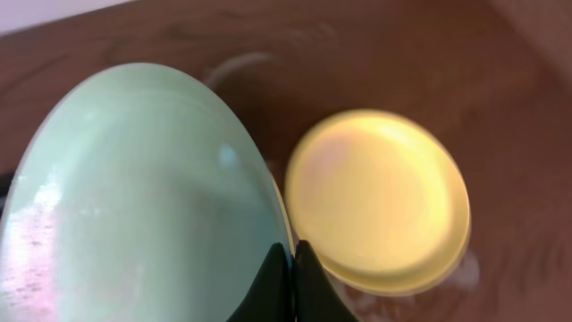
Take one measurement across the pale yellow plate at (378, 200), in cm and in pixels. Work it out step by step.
True span ≈ 19.8 cm
Edge pixels: (317, 126), (442, 278)
Span in pixels = √((442 - 317)² + (278 - 126)²) = 197 px
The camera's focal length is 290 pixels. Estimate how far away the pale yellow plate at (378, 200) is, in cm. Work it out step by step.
Depth = focal length · true span / span in pixels = 290 · 19.8 / 197 = 29.1 cm
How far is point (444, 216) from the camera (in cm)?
30.1
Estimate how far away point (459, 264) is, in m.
0.286
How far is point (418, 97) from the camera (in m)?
0.358
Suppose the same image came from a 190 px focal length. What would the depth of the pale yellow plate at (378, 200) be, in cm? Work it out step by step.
Depth = focal length · true span / span in pixels = 190 · 19.8 / 197 = 19.1 cm
